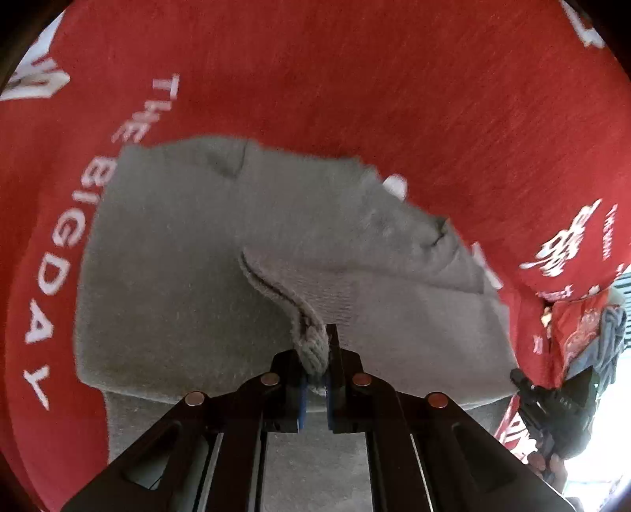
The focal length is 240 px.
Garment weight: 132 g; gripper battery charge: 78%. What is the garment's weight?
132 g
Check whether the distance from the camera to pixel (206, 279) is below 23cm. Yes or no?
yes
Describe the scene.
A black two-jaw gripper is pinching a fold of a grey knitted garment lying on a red cloth printed with white lettering. At the right, another black gripper is visible with a hand near it, along with more fabric and a bright area.
how much deeper in the frame is pixel (491, 240) than the small grey knitted garment at (221, 252)
A rough figure will do.
16cm, approximately.
What's the spatial distance between the small grey knitted garment at (221, 252) and pixel (278, 85)? A rough figure will do.
It's about 13cm.
Does the camera see pixel (376, 400) at a greater distance than pixel (278, 85)? Yes or no?
no
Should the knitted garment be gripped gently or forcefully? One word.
Gently
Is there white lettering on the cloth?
Yes, the cloth has white lettering printed on it.
